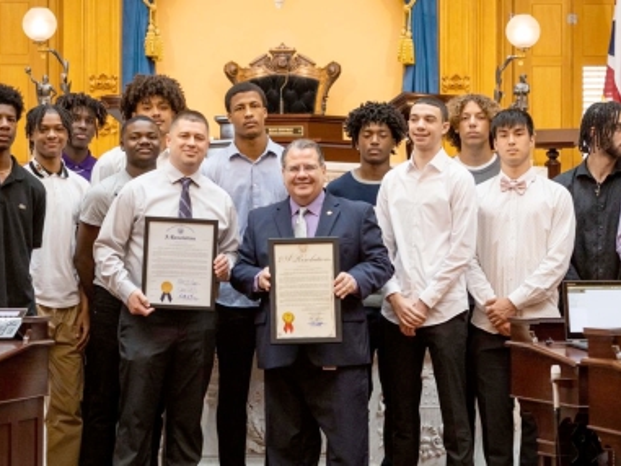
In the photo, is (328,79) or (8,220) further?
(328,79)

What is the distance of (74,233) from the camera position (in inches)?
252

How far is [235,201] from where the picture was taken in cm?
615

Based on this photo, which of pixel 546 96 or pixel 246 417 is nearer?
pixel 246 417

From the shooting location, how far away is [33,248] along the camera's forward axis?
19.4ft

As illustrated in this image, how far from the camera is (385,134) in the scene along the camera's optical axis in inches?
249

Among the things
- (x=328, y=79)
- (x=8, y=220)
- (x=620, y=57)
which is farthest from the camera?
(x=328, y=79)

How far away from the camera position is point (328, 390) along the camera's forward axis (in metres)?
5.41

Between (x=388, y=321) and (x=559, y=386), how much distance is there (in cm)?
117

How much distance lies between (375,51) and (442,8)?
872 mm

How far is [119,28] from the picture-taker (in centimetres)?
1368

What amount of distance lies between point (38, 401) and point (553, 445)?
6.77ft

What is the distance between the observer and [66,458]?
6097mm

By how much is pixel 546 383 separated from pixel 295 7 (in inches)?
375

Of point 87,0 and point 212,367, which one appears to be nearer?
point 212,367

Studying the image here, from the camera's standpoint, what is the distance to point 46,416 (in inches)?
242

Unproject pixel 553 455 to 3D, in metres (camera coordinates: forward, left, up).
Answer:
(5.13, -0.96, -0.88)

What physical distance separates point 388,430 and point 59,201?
6.37 ft

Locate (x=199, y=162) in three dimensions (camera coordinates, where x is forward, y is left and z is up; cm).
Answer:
(573, 49, 31)

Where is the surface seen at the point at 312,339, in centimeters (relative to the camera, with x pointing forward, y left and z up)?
(527, -1, -43)

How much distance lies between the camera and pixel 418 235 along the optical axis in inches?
234

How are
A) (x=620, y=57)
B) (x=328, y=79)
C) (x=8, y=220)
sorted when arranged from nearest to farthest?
(x=8, y=220) → (x=620, y=57) → (x=328, y=79)

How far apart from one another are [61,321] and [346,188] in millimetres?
1515
